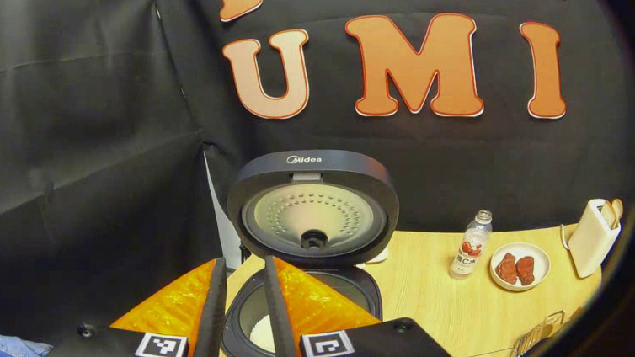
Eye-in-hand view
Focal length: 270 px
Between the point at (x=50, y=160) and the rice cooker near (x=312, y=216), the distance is 67.1 centimeters.
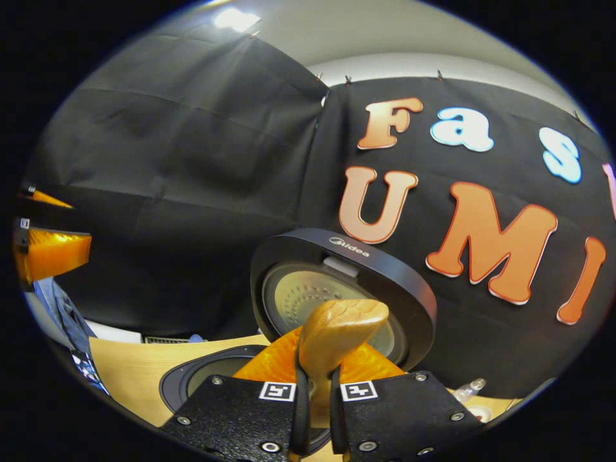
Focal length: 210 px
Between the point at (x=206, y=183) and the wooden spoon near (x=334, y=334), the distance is 82.5 centimeters.
